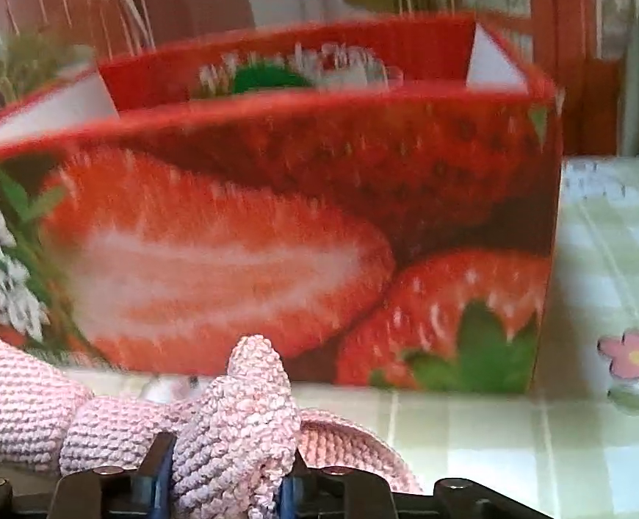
Where in the image do you see the red strawberry-print box, and how far from the camera (in mm)?
(249, 245), 211 mm

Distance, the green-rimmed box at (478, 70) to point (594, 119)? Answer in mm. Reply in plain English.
I can't spot any green-rimmed box.

